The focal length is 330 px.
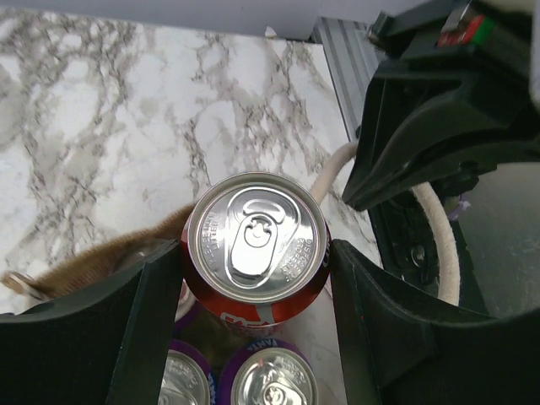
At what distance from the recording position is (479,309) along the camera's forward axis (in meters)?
0.392

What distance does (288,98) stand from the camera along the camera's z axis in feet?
1.470

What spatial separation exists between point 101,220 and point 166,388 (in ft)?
0.639

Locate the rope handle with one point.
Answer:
(439, 245)

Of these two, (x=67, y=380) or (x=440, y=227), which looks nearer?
(x=67, y=380)

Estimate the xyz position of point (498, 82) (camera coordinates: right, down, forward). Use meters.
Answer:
(0.072, -0.040, 0.105)

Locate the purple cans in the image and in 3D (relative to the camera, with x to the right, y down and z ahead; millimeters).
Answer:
[270,380], at (-2, 104, 197)

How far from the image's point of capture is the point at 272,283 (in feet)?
0.408

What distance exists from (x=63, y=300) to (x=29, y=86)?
37.8 centimetres

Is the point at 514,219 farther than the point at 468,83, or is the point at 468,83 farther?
the point at 514,219

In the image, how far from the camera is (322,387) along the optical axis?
0.313 m

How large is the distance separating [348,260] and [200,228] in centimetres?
5.8

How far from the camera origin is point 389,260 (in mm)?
388

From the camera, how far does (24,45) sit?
14.61 inches

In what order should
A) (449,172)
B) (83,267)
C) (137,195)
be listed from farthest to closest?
(137,195) > (83,267) > (449,172)

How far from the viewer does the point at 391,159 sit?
0.166m

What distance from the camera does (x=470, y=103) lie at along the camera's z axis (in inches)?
4.22

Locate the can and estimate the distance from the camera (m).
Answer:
(257, 240), 0.129 m

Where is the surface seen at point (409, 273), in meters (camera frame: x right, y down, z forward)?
(0.161, 0.079, 0.387)

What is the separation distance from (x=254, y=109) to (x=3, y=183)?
10.93 inches
